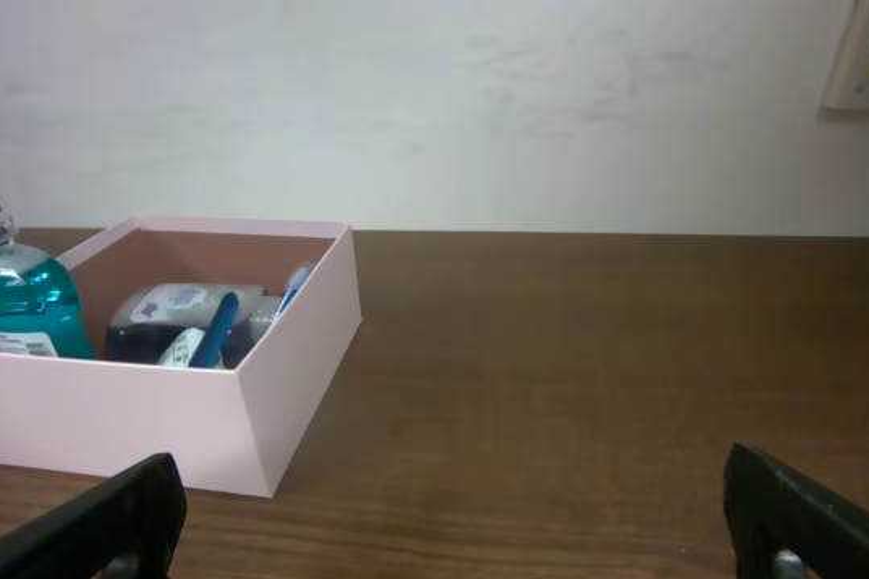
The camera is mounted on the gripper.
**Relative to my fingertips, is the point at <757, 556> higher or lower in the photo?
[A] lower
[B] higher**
[A]

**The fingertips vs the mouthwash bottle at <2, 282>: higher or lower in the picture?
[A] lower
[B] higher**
[A]

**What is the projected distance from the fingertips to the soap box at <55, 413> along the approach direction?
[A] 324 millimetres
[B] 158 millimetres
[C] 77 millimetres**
[B]

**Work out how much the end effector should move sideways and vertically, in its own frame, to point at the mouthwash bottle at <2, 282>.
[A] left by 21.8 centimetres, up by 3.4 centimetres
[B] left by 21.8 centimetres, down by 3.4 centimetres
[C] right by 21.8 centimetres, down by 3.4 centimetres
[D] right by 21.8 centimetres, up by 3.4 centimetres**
[B]

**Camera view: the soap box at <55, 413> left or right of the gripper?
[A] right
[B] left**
[B]

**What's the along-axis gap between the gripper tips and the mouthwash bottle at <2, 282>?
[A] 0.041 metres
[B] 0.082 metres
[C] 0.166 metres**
[C]

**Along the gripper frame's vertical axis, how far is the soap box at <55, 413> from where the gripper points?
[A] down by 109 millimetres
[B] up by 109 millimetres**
[A]

